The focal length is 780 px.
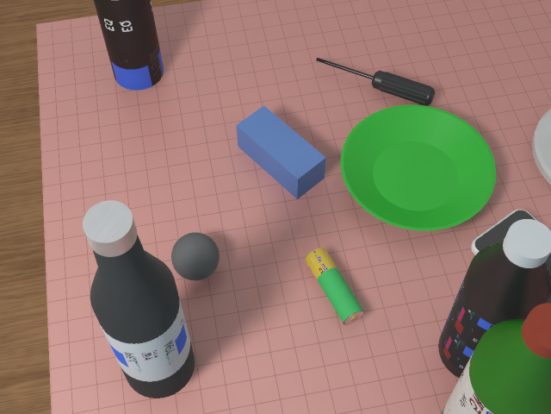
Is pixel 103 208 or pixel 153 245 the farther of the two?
pixel 153 245

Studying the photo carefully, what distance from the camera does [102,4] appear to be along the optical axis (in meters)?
0.73

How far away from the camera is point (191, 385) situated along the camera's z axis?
2.147 ft

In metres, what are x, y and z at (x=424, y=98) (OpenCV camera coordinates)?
(0.152, -0.111, 0.800)

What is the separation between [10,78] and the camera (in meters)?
2.03

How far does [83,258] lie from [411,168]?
324 millimetres

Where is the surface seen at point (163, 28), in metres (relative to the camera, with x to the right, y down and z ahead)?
(-0.126, -0.200, 0.879)

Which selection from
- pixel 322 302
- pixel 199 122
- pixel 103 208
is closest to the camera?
pixel 103 208

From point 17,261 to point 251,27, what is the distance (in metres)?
1.07

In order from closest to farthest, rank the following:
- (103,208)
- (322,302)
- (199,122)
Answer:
(103,208) < (322,302) < (199,122)

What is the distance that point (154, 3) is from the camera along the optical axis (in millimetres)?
2178

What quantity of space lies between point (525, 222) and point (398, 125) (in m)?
0.29

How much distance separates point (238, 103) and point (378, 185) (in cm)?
17.5

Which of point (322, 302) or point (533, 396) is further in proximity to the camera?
point (322, 302)

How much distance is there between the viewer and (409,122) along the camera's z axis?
0.79m

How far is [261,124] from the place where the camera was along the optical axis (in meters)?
0.76

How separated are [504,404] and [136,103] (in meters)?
0.49

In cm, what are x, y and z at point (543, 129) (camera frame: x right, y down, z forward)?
(26.7, -7.7, 77.8)

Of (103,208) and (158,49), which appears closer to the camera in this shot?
(103,208)

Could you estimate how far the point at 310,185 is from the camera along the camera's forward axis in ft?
2.47

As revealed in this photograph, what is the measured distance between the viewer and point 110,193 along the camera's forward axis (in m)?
0.76

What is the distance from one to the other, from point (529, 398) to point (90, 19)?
0.64 meters

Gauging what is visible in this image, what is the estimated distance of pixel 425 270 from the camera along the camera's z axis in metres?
0.71
